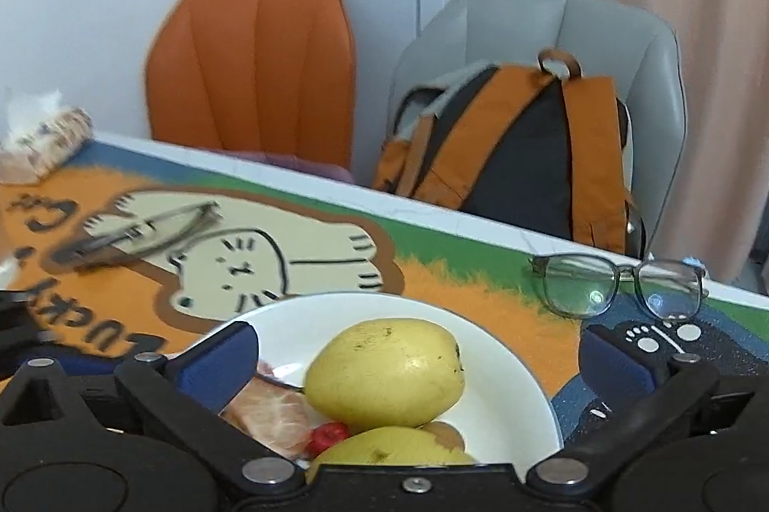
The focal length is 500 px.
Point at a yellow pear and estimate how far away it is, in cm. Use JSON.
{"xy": [389, 370], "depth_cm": 21.9}
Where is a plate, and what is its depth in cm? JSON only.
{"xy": [504, 419], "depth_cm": 23.0}
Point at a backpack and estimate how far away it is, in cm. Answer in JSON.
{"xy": [511, 143], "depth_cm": 64.5}
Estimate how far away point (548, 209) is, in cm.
60.3
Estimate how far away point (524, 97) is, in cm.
67.3
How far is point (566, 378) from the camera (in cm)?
28.7
